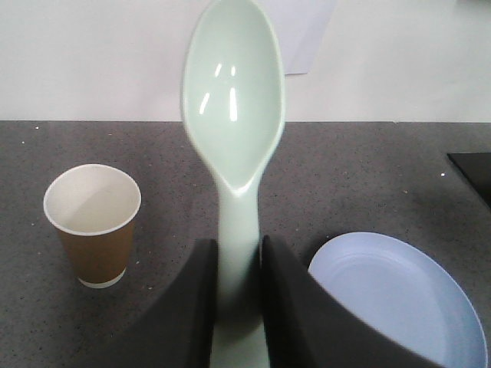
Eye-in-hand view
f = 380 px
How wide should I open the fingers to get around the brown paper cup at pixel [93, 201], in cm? Approx. 8.3 cm
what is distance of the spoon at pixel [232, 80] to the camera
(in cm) Approx. 13.9 cm
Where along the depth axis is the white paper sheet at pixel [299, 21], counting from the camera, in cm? Approx. 57.6 cm
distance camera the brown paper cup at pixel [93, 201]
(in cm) Approx. 42.5 cm
